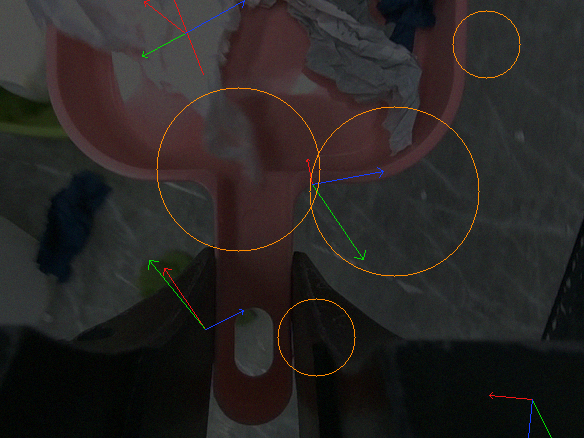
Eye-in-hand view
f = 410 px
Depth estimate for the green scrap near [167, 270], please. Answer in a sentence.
The green scrap near [167, 270] lies at roughly 39.9 cm from the camera.
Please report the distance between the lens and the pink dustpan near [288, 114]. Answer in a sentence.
From the look of it, the pink dustpan near [288, 114] is 16.0 cm from the camera.
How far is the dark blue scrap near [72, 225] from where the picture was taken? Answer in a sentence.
From the look of it, the dark blue scrap near [72, 225] is 40.9 cm from the camera.
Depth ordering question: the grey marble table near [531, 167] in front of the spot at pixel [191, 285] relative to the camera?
no
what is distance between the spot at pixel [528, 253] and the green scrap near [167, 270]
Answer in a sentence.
The spot at pixel [528, 253] and the green scrap near [167, 270] sit about 33.3 cm from each other.
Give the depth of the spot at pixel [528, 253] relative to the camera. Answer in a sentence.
Measured from the camera, the spot at pixel [528, 253] is 37.5 cm away.
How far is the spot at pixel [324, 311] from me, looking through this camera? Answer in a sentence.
From the lens, the spot at pixel [324, 311] is about 9.1 cm away.
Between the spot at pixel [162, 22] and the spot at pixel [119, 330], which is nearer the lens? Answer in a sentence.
In this photo, of the spot at pixel [119, 330] and the spot at pixel [162, 22], the one closer to the camera is the spot at pixel [119, 330].
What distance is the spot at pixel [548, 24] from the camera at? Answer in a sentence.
From the look of it, the spot at pixel [548, 24] is 41.4 cm from the camera.
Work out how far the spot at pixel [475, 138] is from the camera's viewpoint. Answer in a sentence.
The z-distance from the camera to the spot at pixel [475, 138] is 40.0 cm.
